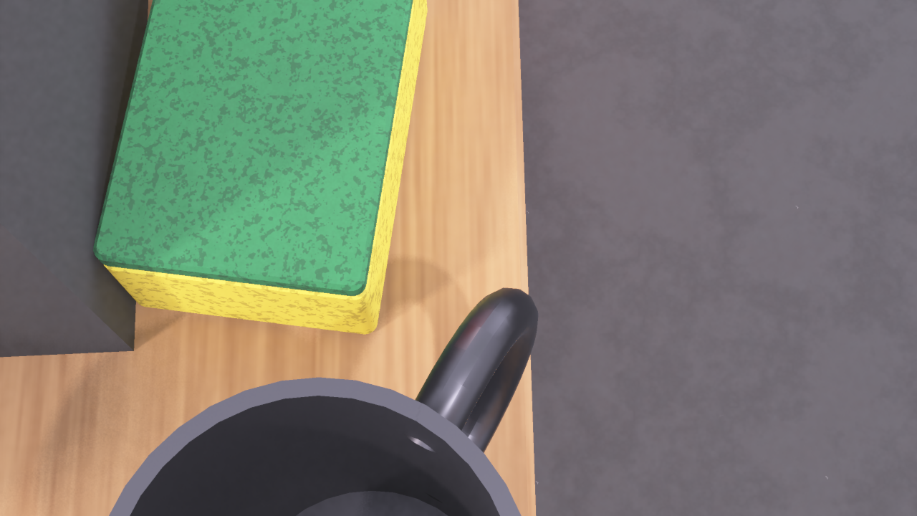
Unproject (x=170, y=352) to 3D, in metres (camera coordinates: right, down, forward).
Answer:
(-0.073, 0.024, 0.316)

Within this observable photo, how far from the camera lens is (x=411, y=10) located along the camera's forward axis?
0.310m

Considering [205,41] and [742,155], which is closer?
[205,41]

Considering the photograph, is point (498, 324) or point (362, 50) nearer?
point (498, 324)

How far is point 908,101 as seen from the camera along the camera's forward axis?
3.937 feet

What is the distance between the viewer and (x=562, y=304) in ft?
3.738

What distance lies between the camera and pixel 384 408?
0.655ft

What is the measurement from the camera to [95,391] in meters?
0.313

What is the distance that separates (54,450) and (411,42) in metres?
0.135

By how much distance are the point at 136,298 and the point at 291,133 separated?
0.199ft

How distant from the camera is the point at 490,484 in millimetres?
194

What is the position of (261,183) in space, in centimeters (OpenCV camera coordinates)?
(-4.5, -1.7, 28.7)

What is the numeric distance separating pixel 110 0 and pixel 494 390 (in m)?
0.138

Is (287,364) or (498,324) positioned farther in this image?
(287,364)

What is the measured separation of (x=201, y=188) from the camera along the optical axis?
0.287 meters

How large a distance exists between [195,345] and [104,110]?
0.063 meters

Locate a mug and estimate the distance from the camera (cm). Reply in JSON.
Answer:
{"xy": [352, 438], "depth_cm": 23.4}

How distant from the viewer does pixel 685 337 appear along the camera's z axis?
44.40 inches
